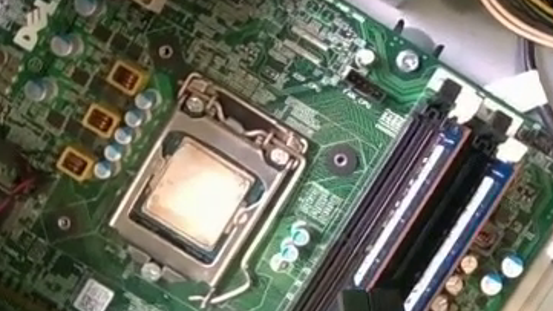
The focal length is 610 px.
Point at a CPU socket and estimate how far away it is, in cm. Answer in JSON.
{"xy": [207, 193], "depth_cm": 22.0}
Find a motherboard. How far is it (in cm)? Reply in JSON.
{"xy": [167, 147], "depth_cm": 22.0}
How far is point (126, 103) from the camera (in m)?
0.221
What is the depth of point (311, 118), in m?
0.223
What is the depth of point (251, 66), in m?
0.222
